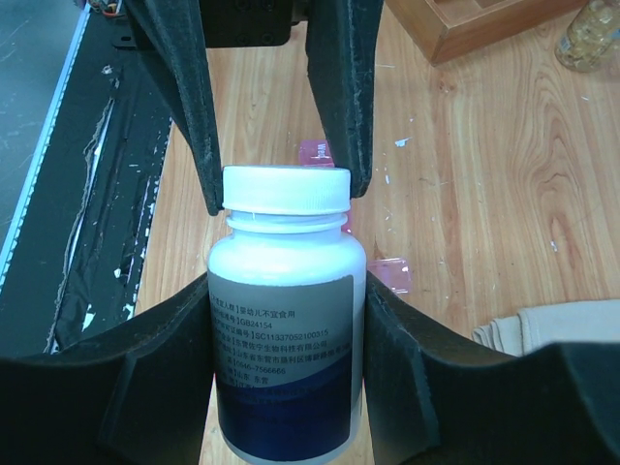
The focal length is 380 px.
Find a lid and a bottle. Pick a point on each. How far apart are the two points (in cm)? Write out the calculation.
Lid: at (255, 189), depth ≈ 10.4 cm
Bottle: at (287, 275), depth ≈ 9.9 cm
Difference across the image ≈ 2.5 cm
Depth difference = 10.4 − 9.9 = 0.5 cm
Distance = √(difference across the image² + depth difference²) = √(2.5² + 0.5²) = 2.5 cm
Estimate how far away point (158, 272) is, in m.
0.321
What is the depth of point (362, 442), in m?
0.274
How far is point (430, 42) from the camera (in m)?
0.374
